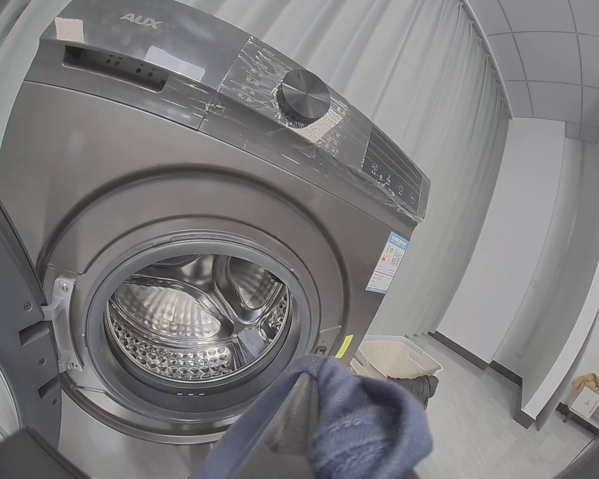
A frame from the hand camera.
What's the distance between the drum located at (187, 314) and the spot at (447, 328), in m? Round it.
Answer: Around 2.44m, point to point.
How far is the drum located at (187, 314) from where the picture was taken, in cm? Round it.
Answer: Somewhere near 52cm.
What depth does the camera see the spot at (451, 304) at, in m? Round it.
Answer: Somewhere near 1.93m.
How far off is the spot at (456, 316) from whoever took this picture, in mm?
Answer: The depth is 1849mm.
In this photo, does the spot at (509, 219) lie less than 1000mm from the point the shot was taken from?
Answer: no
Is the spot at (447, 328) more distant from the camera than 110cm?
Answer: yes
